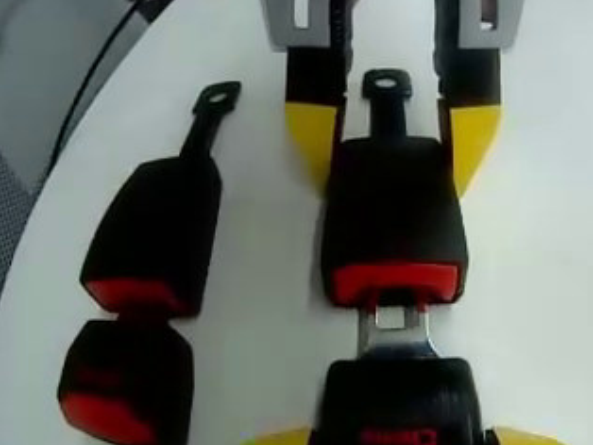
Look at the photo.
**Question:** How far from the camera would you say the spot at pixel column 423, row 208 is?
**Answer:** 13.7 cm.

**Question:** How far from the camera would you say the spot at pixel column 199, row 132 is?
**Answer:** 21.4 cm.

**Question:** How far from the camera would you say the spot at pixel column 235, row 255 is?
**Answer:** 17.9 cm.

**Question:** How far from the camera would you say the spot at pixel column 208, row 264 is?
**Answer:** 17.1 cm.

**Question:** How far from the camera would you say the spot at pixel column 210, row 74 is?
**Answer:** 27.6 cm.

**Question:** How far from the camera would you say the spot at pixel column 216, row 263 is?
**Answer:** 17.9 cm.

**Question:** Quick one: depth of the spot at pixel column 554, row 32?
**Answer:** 24.2 cm.

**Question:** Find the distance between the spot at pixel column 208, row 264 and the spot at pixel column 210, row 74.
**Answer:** 16.6 cm.

